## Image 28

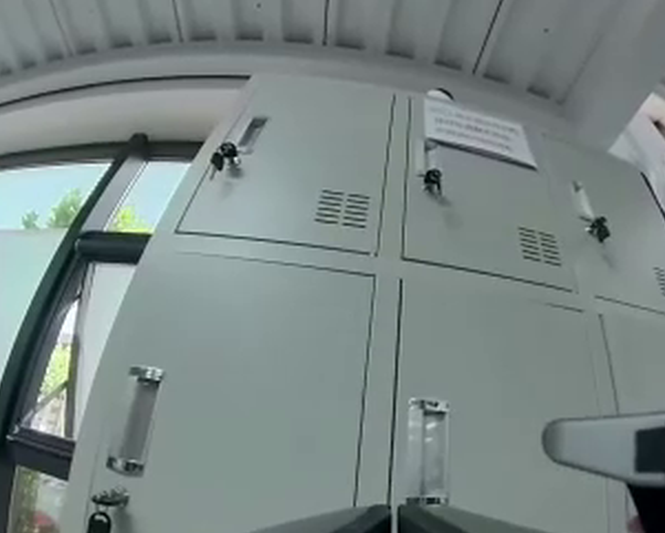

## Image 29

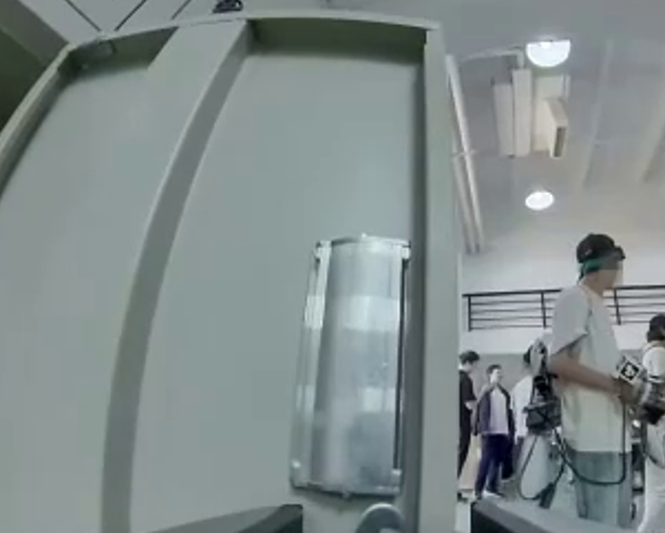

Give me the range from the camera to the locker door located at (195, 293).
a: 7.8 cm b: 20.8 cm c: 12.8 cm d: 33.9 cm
c
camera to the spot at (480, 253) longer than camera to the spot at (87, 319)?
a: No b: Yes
b
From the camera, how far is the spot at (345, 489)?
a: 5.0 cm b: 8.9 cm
b
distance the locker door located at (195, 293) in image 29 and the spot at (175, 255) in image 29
2.0 cm
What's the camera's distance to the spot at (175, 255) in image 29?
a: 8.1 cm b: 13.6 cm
b
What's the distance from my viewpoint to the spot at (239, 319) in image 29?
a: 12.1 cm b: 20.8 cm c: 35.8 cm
a
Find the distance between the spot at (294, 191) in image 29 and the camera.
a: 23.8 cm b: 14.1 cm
b
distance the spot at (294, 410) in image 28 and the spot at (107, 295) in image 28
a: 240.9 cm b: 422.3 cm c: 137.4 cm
c
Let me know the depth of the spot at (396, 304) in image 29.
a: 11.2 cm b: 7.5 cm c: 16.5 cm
a
